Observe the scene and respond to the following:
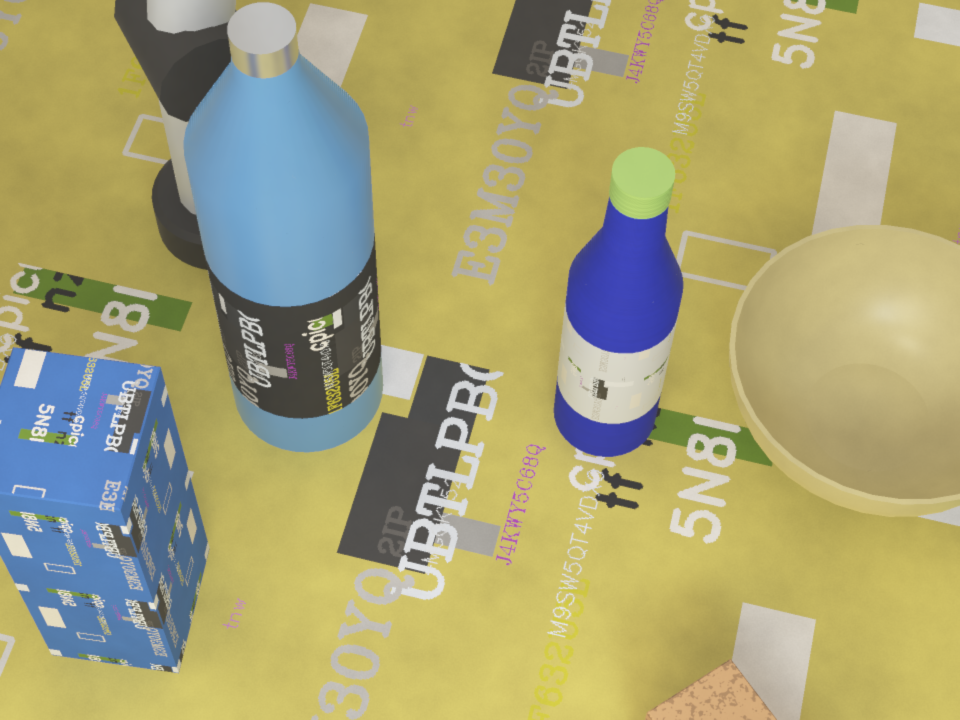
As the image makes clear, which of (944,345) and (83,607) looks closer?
(83,607)

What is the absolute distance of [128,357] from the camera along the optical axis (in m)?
1.033

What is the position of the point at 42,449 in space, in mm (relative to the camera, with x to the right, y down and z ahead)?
(-195, 40, 776)

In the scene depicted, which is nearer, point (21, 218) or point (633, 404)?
point (633, 404)

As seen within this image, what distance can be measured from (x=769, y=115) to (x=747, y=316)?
20.0 centimetres

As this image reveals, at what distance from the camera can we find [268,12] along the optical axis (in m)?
0.764

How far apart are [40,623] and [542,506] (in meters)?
0.282

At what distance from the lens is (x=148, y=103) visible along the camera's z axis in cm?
113.3

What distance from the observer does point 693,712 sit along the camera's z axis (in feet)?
2.805

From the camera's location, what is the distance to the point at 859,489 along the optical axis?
0.987 meters

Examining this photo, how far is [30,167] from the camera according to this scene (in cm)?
110.4

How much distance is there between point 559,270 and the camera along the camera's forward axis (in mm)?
1071

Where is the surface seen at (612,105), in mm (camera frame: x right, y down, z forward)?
(87, -167, 1139)

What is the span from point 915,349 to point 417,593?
0.332m

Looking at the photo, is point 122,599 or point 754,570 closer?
point 122,599

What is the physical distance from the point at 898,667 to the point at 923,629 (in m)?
0.028

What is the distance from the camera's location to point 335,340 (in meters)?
0.910

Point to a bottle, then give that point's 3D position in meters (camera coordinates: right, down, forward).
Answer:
(288, 237), at (-0.090, -0.058, 0.820)
